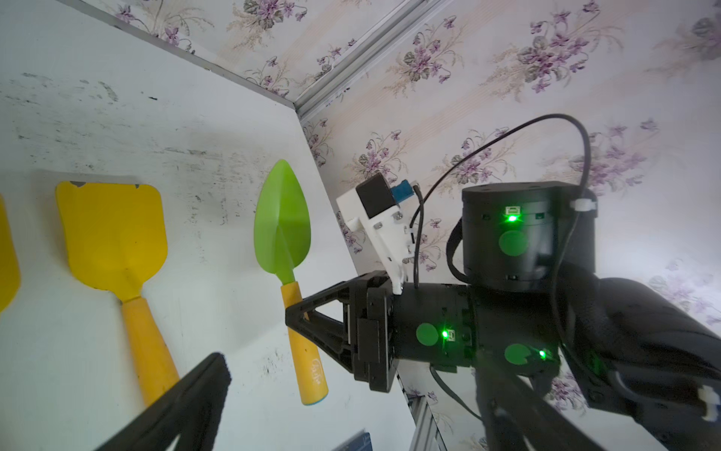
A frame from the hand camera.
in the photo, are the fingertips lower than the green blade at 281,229 Yes.
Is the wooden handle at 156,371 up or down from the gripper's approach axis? It's down.
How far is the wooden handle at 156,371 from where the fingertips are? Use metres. approx 0.204 m
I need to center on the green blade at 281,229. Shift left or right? Left.
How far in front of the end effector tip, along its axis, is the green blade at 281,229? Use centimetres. 14.6 cm from the fingertips.
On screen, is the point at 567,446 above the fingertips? No.
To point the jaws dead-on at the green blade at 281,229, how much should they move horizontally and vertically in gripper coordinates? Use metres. It's 0.070 m to the left and 0.024 m down.
